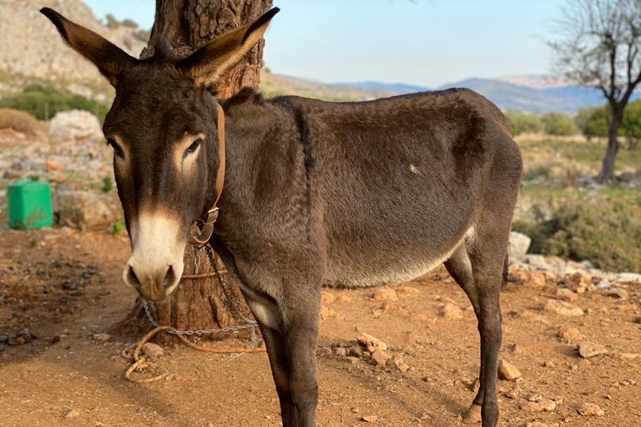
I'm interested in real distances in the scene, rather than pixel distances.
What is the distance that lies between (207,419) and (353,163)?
2.08 metres

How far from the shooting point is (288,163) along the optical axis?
2.61m

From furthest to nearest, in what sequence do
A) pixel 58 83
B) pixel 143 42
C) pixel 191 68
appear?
pixel 143 42, pixel 58 83, pixel 191 68

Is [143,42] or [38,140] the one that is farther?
[143,42]

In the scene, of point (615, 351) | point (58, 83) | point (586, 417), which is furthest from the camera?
point (58, 83)

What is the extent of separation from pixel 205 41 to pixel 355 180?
217 cm

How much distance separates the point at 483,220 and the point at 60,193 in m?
7.73

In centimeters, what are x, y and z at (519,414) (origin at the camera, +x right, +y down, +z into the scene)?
(141, 142, 357)

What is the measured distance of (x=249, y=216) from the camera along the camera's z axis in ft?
8.25

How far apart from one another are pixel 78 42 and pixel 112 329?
3503mm

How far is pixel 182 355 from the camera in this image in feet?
14.7

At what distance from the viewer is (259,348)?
14.9 ft

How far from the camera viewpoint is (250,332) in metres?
4.79

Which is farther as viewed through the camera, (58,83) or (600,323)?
(58,83)

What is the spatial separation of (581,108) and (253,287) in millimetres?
53189

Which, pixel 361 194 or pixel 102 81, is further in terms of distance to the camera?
pixel 102 81

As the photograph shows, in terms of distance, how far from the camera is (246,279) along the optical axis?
262cm

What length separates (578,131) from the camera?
166ft

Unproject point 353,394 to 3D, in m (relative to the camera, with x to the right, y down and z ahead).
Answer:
(0.25, 1.36, 3.80)

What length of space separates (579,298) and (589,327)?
3.15 ft

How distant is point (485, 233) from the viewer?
10.8 feet

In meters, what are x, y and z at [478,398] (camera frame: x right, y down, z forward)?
(1.13, 1.32, 3.61)

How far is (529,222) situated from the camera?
11.1m
